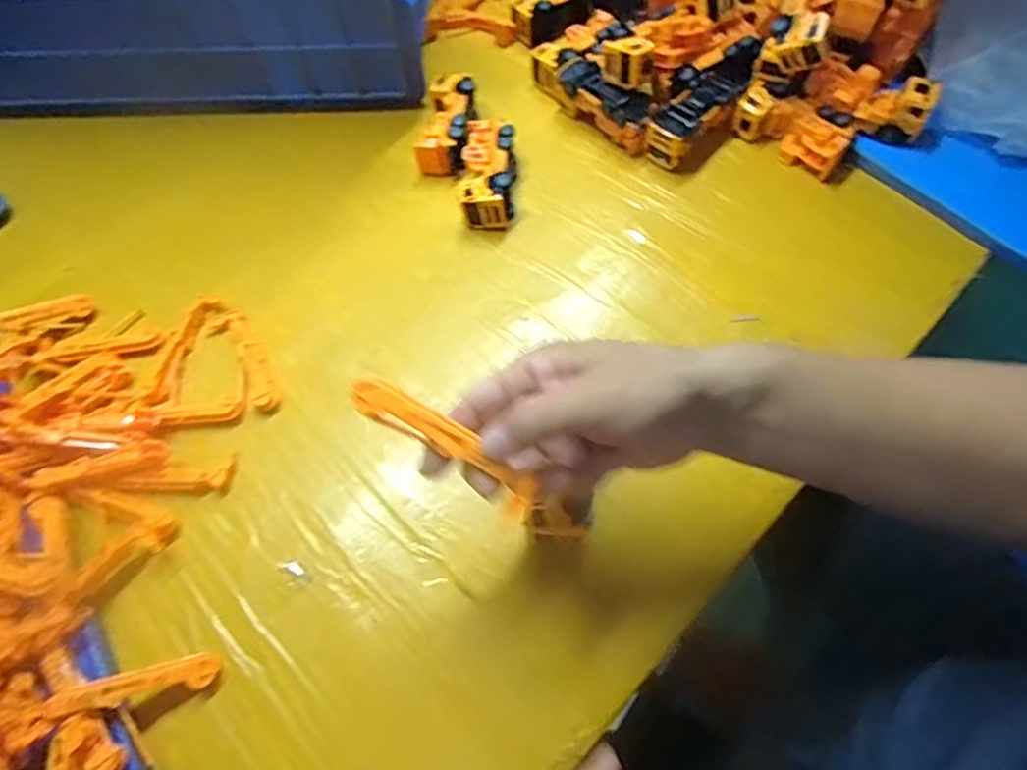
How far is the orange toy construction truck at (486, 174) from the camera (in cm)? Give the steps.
Edges: (490, 120), (483, 230)
Physical size ≈ 9.9 cm
Apparent size = √((490 - 483)² + (230 - 120)²) = 110 px
Focal length ≈ 590 px
Depth = focal length · physical size / apparent size = 590 · 9.9 / 110 = 53.1 cm
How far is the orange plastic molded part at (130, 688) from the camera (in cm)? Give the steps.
Edges: (41, 710), (222, 666)
Physical size ≈ 10.8 cm
Apparent size = √((222 - 41)² + (710 - 666)²) = 186 px
Depth = focal length · physical size / apparent size = 590 · 10.8 / 186 = 34.3 cm
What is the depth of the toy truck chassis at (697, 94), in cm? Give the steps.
Edges: (747, 35), (665, 170)
Physical size ≈ 14.7 cm
Apparent size = √((747 - 665)² + (170 - 35)²) = 158 px
Depth = focal length · physical size / apparent size = 590 · 14.7 / 158 = 54.9 cm
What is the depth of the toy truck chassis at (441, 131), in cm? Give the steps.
Edges: (460, 73), (432, 176)
Physical size ≈ 10.1 cm
Apparent size = √((460 - 432)² + (176 - 73)²) = 107 px
Depth = focal length · physical size / apparent size = 590 · 10.1 / 107 = 55.7 cm
